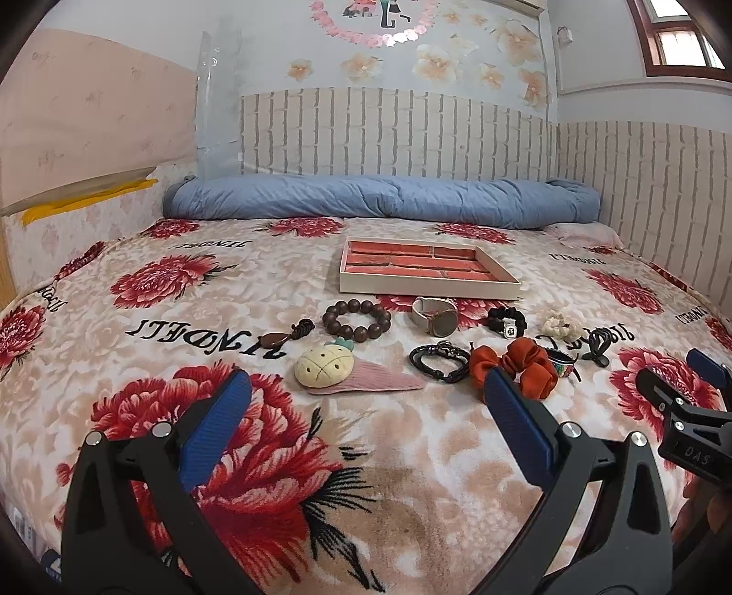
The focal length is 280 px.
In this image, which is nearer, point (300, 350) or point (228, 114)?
point (300, 350)

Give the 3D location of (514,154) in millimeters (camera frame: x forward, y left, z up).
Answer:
(1329, -858, 786)

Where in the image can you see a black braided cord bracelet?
(439,361)

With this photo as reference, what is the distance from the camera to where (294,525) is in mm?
135

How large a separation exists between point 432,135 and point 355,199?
674mm

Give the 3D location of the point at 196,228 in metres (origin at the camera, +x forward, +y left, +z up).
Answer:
(0.945, 0.663, 0.246)

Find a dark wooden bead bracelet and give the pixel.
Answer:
(356, 319)

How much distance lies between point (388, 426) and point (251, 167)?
1497mm

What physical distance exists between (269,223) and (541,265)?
87.9cm

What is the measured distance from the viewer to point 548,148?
4.244 ft

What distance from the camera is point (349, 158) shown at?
1347 mm

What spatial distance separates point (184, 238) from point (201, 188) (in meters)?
0.332

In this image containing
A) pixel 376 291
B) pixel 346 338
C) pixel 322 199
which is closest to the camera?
pixel 346 338

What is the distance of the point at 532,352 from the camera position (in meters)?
0.260

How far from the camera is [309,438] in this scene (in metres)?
0.214

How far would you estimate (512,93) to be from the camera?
3.806 ft

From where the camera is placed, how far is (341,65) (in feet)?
3.659

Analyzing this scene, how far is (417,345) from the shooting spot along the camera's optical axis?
0.358 metres

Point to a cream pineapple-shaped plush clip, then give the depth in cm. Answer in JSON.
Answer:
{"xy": [326, 364], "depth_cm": 26.0}

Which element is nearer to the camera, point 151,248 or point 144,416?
point 144,416

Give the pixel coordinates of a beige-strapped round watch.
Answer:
(435, 313)
